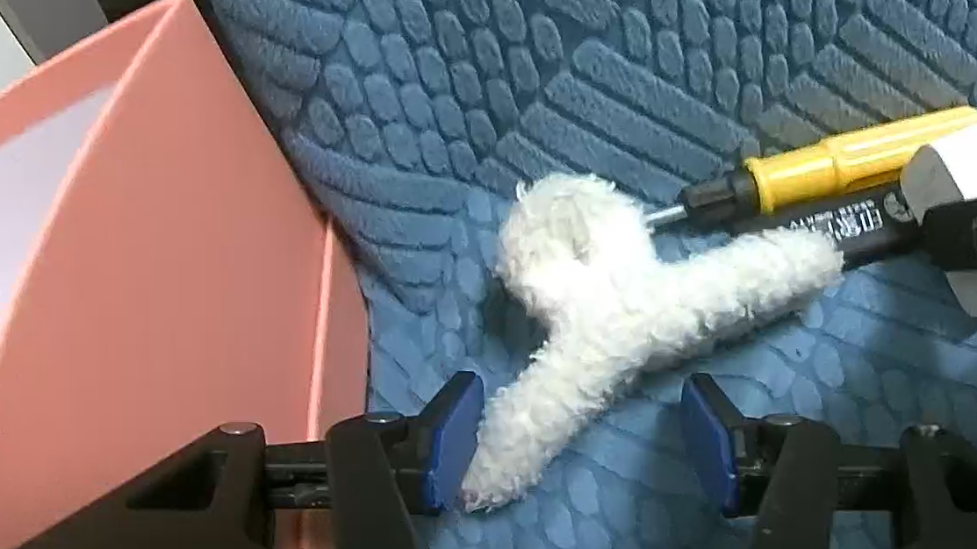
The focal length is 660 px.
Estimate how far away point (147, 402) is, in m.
0.097
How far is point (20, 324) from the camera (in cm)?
7.2
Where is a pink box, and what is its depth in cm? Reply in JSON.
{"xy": [119, 273], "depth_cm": 9.8}
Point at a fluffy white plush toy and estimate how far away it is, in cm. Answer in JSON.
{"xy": [578, 257], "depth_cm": 16.7}
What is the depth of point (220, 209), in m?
0.137
